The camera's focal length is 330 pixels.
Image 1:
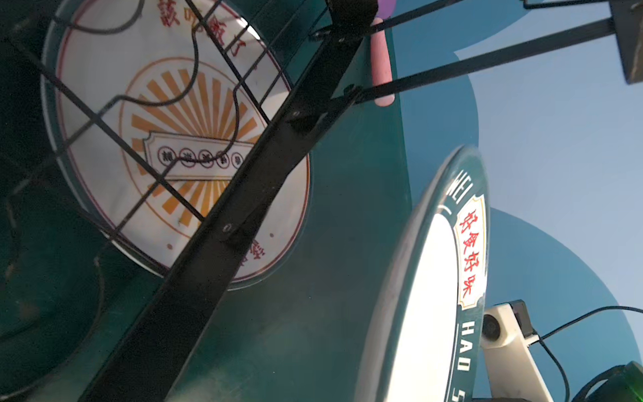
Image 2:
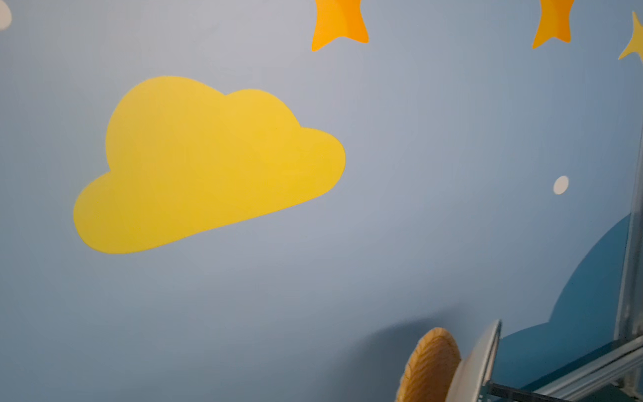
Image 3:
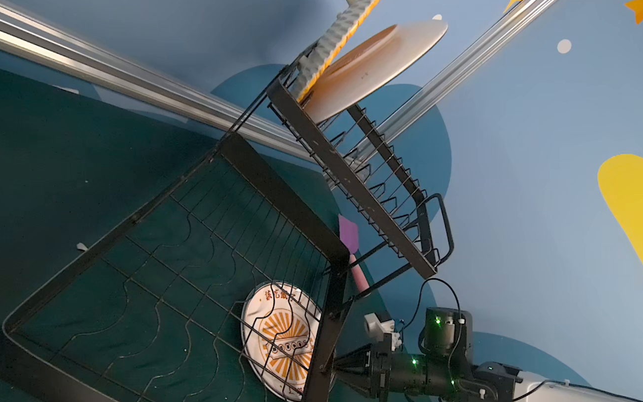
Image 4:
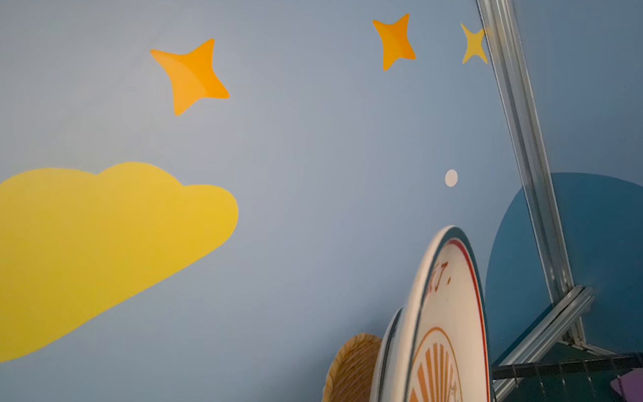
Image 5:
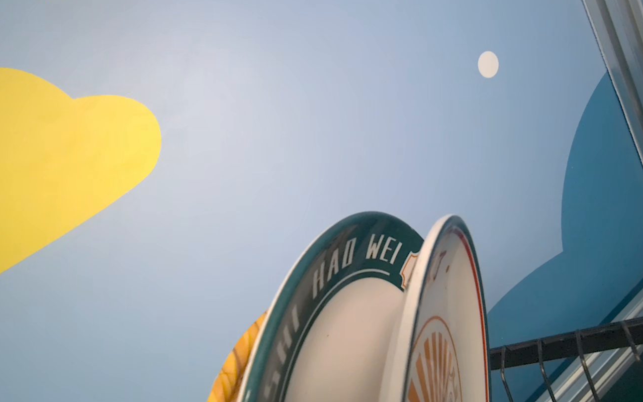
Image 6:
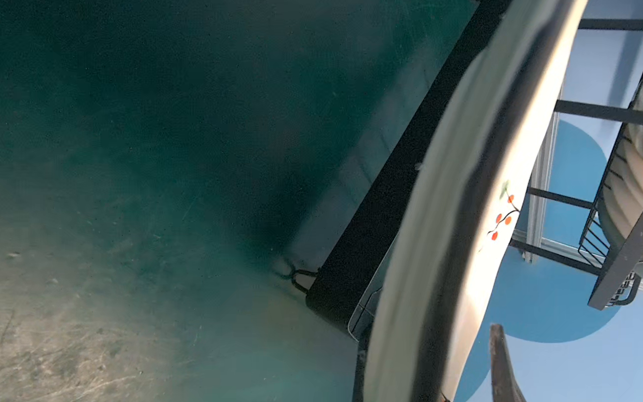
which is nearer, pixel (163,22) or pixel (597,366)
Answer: pixel (163,22)
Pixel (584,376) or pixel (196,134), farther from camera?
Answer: pixel (584,376)
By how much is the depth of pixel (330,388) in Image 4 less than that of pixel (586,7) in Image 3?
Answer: 39.7cm
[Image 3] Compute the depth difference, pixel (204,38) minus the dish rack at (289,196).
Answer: -10.6cm
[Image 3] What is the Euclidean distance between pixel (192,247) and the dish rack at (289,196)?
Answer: 19.9cm
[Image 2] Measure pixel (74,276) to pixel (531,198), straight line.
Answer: 52.5cm
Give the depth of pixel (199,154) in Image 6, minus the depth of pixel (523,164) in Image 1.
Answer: -26.0cm
